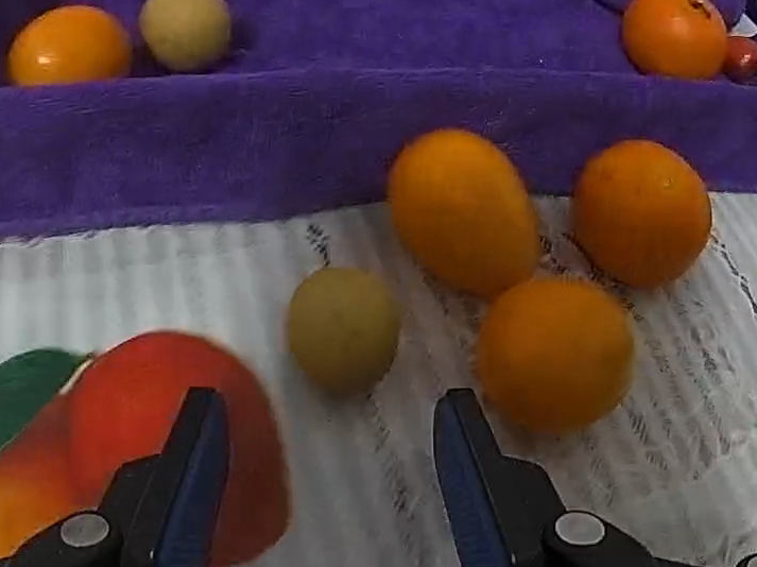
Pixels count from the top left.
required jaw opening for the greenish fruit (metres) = 0.022
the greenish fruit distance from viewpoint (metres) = 0.125
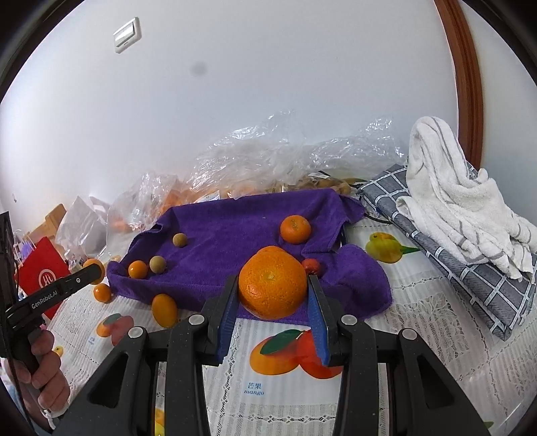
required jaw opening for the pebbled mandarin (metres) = 0.038
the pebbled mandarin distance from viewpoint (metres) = 0.102
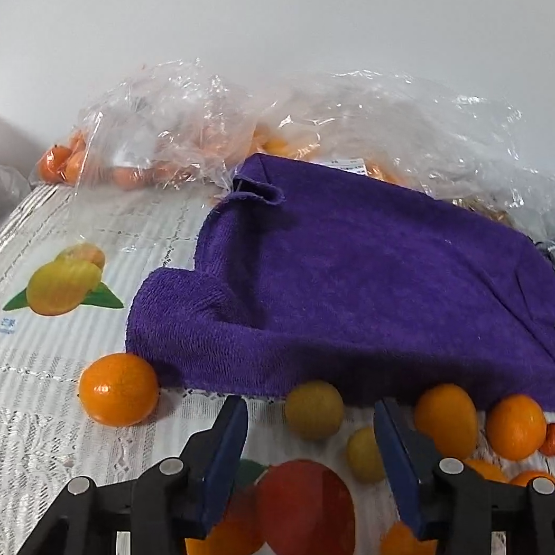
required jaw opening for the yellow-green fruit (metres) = 0.027
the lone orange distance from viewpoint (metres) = 0.112
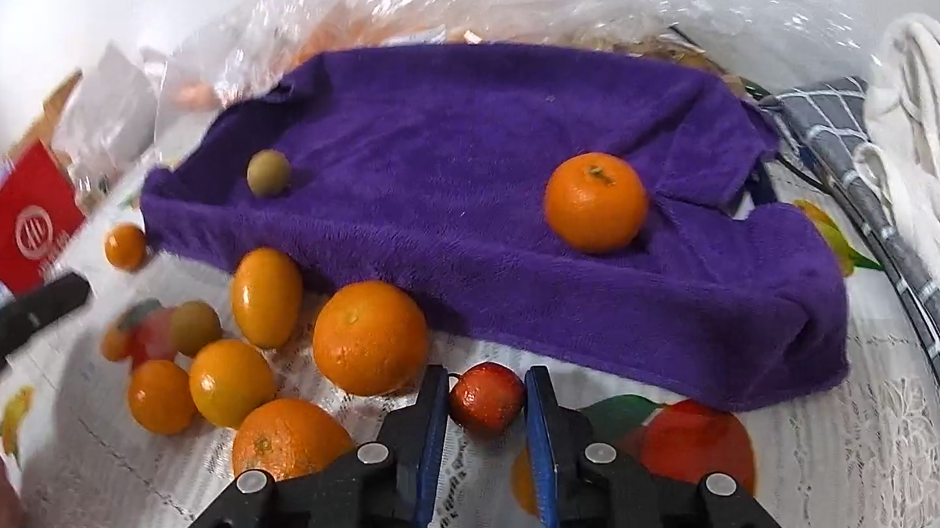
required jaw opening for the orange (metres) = 0.041
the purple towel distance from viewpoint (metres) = 0.192
